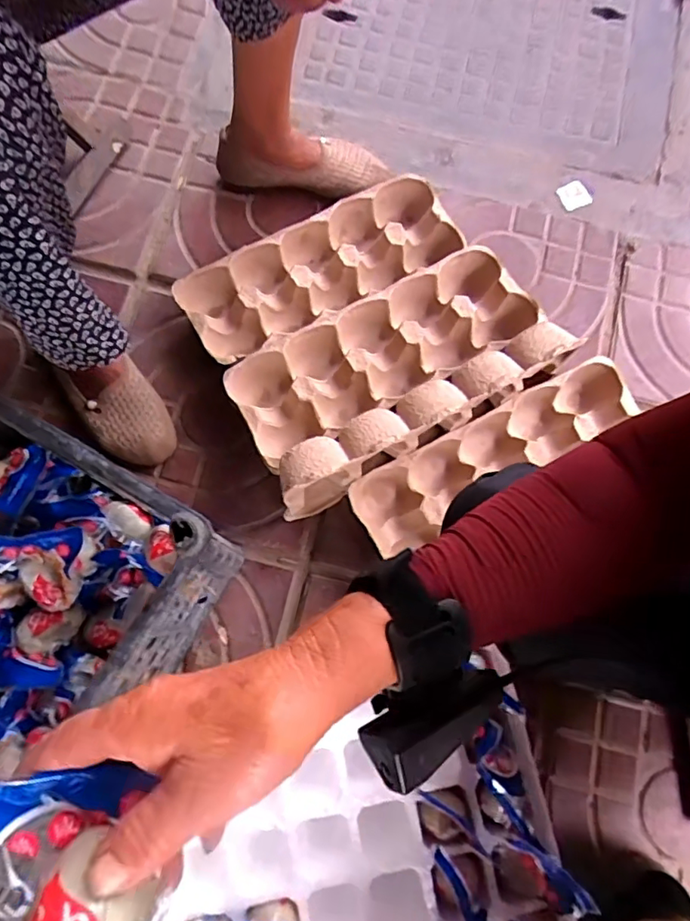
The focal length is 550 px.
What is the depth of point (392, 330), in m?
0.602
